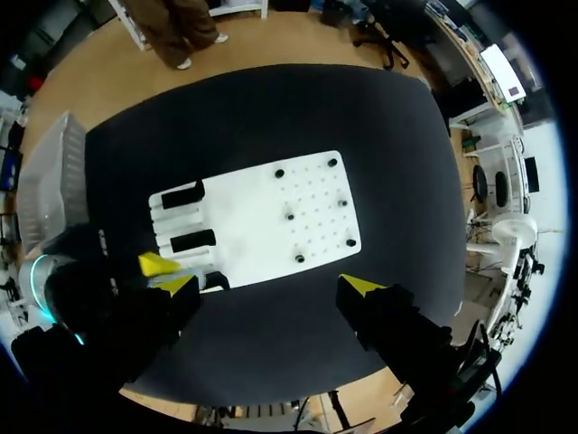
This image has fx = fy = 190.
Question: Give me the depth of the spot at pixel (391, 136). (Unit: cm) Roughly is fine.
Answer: 29 centimeters, roughly.

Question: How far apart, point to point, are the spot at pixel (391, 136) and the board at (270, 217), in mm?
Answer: approx 266 millimeters

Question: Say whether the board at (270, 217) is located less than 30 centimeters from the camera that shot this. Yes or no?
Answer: Yes

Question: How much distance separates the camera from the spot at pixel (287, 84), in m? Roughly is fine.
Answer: 0.27 meters or so.

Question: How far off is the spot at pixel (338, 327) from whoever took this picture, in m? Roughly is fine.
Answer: Its depth is about 0.27 meters.

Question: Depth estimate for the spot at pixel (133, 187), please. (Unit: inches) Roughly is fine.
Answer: 10 inches, roughly.

